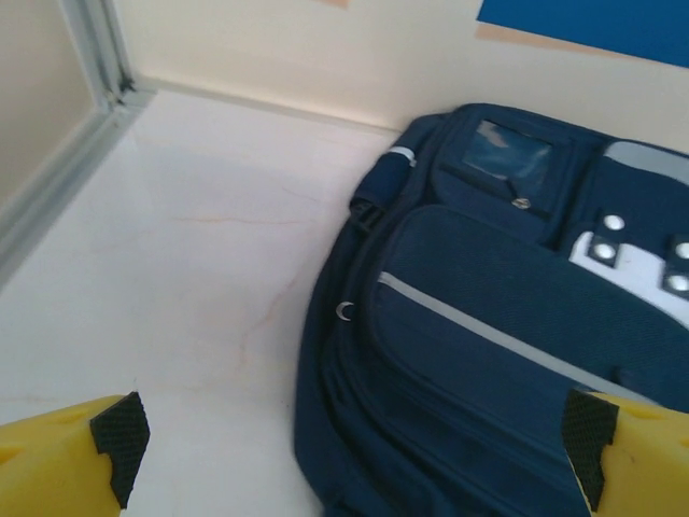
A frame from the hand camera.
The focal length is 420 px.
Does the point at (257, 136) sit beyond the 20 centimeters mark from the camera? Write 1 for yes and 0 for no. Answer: 1
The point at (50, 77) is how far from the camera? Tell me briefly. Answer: The point at (50, 77) is at a depth of 40.9 centimeters.
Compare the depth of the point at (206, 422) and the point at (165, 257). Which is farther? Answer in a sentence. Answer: In this photo, of the point at (206, 422) and the point at (165, 257), the more distant one is the point at (165, 257).
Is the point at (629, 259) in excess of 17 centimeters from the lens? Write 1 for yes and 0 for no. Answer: 1
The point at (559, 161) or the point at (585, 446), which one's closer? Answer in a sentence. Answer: Looking at the point at (585, 446) and the point at (559, 161), the camera sits closer to the point at (585, 446).
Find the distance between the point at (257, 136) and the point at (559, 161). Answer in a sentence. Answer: Taking depth into account, the point at (257, 136) and the point at (559, 161) are 30.8 centimeters apart.
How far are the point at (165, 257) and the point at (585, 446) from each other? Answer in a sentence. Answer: distance from the point at (165, 257) to the point at (585, 446) is roughly 32.3 centimeters
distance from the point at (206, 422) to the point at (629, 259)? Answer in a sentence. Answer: Going straight from the point at (206, 422) to the point at (629, 259) covers 34.9 centimeters.
